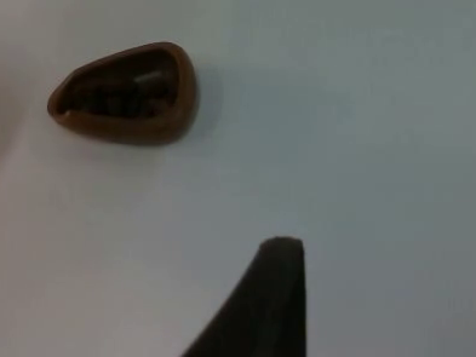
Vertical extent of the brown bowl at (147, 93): 2.2 cm.
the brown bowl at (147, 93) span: 9.5 cm.
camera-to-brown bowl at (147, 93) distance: 50.6 cm.
